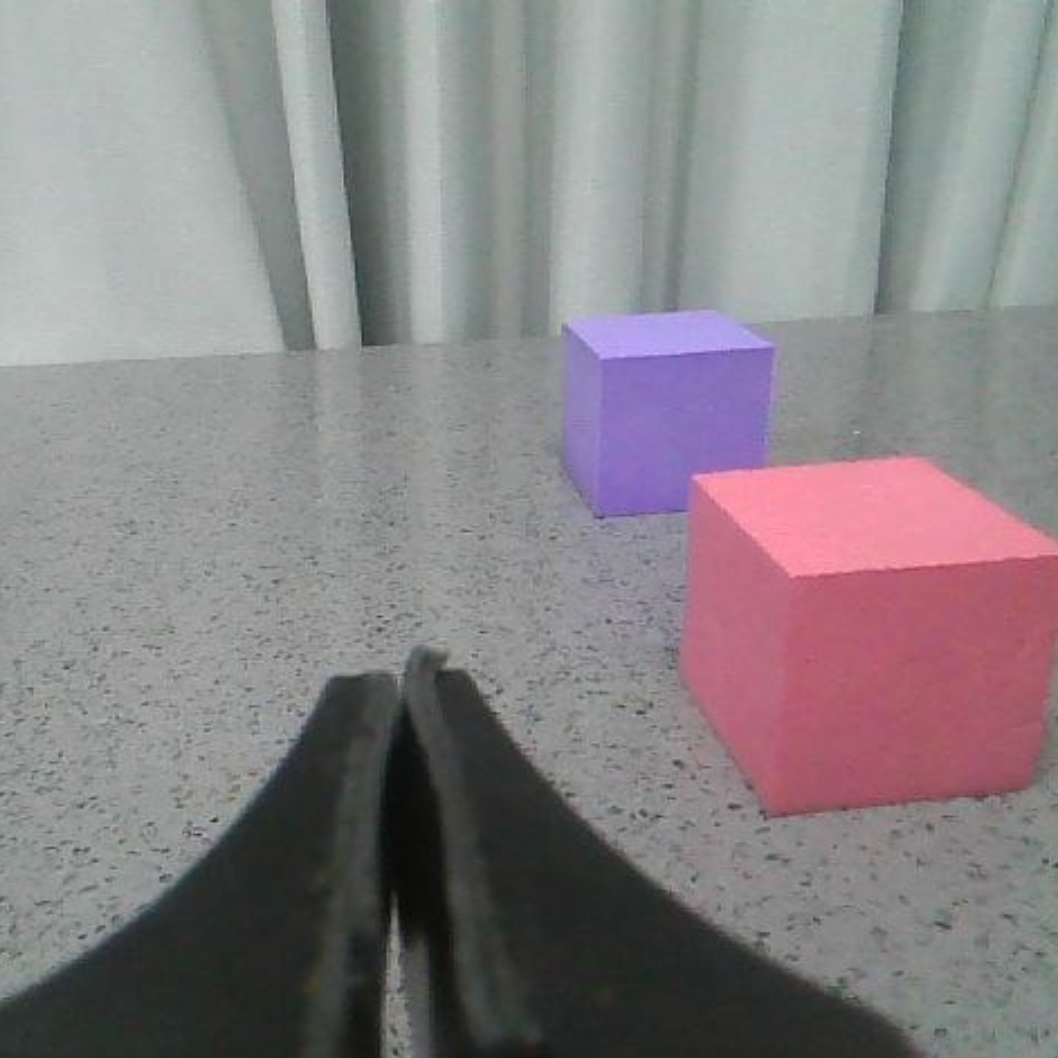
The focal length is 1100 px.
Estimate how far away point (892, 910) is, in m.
0.214
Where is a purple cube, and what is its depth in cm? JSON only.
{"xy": [666, 391], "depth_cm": 38.1}
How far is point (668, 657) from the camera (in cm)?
30.6
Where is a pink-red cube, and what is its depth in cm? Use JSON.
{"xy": [874, 612], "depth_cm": 22.5}
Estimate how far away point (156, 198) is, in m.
0.613
